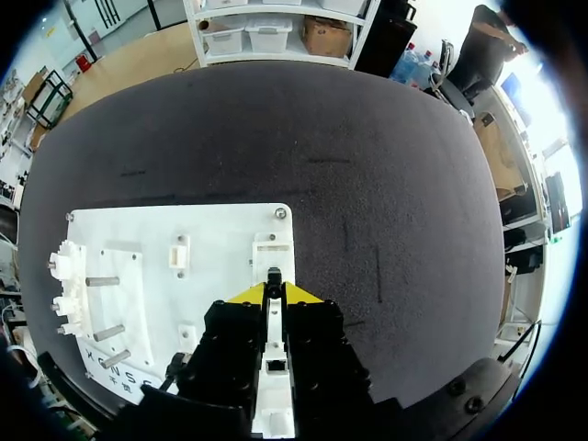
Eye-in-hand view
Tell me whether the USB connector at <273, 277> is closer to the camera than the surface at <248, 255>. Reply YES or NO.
YES.
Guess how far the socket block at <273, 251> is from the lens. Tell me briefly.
Approximately 13.3 cm.
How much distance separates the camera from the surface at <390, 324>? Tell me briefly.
The camera is 15.0 cm from the surface at <390, 324>.
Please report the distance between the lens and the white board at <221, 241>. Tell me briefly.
15.2 cm from the camera.
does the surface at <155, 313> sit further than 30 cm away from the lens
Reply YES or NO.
NO.
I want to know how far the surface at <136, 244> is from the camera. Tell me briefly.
14.4 cm from the camera.
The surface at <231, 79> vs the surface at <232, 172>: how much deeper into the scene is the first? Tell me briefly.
That's about 3.1 cm.
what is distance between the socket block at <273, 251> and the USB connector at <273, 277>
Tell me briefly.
Roughly 2.2 cm.
